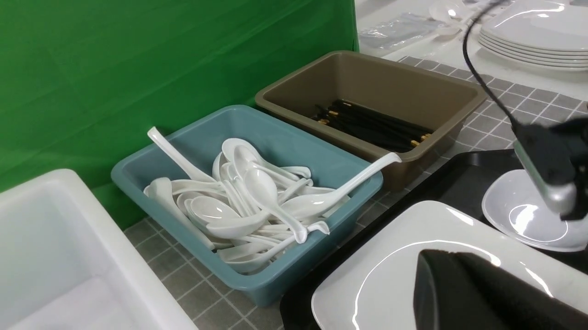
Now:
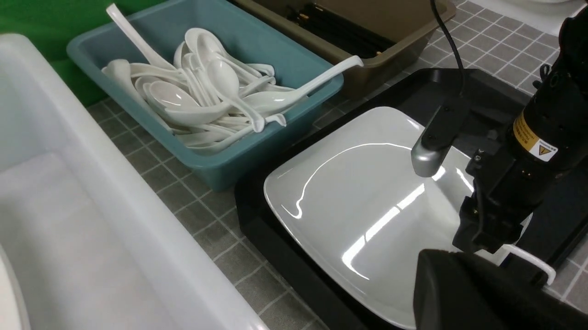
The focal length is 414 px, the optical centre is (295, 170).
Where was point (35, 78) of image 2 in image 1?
[80, 212]
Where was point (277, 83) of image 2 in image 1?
[315, 184]
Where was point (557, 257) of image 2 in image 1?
out of view
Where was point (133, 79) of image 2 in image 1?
[174, 196]
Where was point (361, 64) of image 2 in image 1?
[399, 160]
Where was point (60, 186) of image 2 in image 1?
[105, 315]
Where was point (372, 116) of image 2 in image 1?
[418, 212]
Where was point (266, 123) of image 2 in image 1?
[309, 232]
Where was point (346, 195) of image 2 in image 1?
[403, 301]
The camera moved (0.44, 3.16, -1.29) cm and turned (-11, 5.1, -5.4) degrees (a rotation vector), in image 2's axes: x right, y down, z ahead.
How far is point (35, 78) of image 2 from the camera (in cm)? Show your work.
Match in image 1: (80, 212)
Lens distortion: small
With the camera's turn undone = (80, 212) rotated by (11, -5.1, 5.4) degrees = (30, 109)
Shift in y = 109 − 78 = 31 px
Pixels from centre = 109 − 170 = -61 px
Depth = (focal length × move down − pixels from centre × move ahead) ÷ shift = (414 × 3.16 − (-61) × (-1.29)) ÷ 31 = (1308.24 − 78.69) ÷ 31 = 1229.55 ÷ 31 = 39.7 cm
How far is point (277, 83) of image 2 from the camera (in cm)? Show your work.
Match in image 1: (315, 184)
Lens distortion: small
With the camera's turn undone = (315, 184) rotated by (11, -5.1, 5.4) degrees = (280, 104)
Shift in y = 104 − 83 = 21 px
Pixels from centre = 104 − 170 = -66 px
Depth = (focal length × move down − pixels from centre × move ahead) ÷ shift = (414 × 3.16 − (-66) × (-1.29)) ÷ 21 = (1308.24 − 85.14) ÷ 21 = 1223.1 ÷ 21 = 58.2 cm
